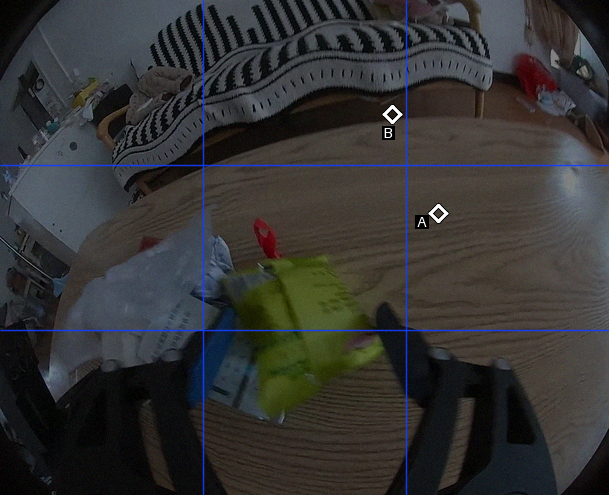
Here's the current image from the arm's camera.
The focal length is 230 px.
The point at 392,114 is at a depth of 102.7 cm.
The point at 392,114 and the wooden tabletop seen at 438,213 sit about 115.7 cm from each other.
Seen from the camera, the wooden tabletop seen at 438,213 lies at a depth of 16.5 cm.
